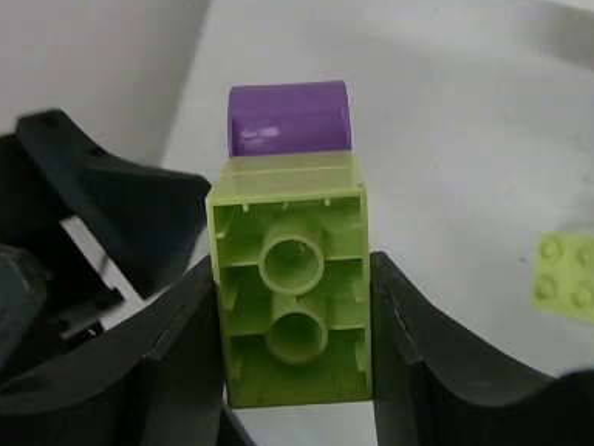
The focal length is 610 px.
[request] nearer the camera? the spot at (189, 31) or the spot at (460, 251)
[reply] The spot at (460, 251)
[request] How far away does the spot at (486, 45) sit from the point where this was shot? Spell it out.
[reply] Thirty-three centimetres
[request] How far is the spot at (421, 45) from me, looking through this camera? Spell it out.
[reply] Thirty-seven centimetres
